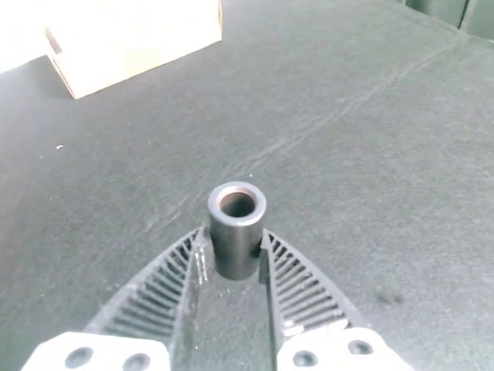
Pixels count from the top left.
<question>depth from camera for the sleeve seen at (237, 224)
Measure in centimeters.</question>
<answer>About 10.9 centimeters.</answer>
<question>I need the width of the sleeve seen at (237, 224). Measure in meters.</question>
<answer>About 0.018 meters.</answer>
